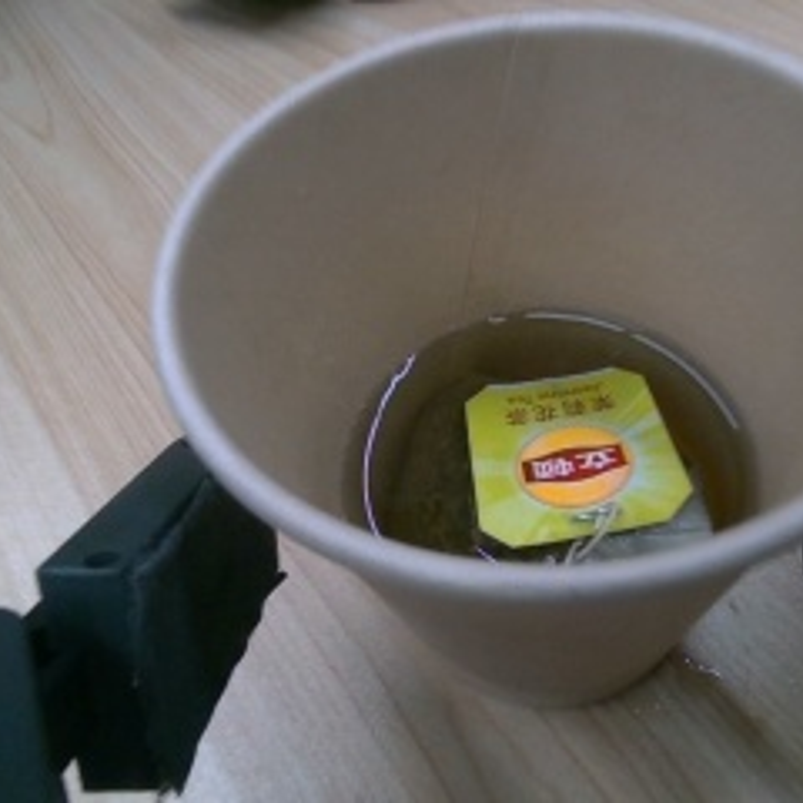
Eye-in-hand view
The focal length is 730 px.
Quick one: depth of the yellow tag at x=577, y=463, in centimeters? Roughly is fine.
About 11cm from the camera.
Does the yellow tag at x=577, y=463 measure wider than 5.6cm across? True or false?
false
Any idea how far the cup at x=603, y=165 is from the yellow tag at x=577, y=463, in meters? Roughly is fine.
I'd say 0.04m.
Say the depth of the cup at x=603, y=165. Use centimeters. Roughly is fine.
I'd estimate 10cm.
